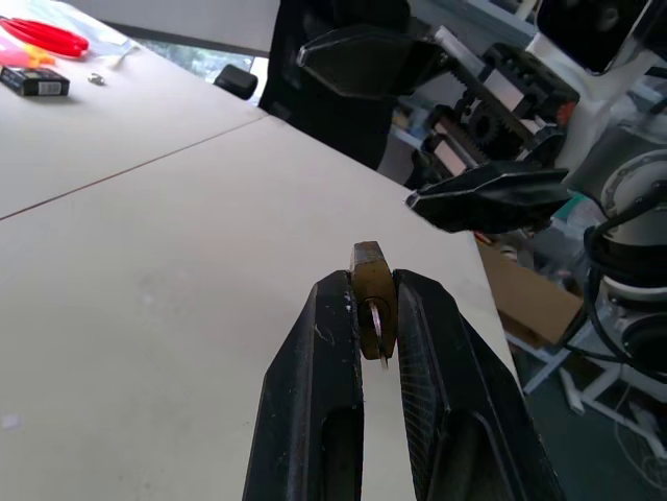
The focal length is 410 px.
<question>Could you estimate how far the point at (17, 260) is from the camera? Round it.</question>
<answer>About 23 centimetres.</answer>
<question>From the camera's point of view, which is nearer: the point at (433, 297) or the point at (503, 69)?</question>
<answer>The point at (433, 297).</answer>
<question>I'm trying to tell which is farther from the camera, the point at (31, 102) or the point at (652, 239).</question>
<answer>The point at (31, 102).</answer>
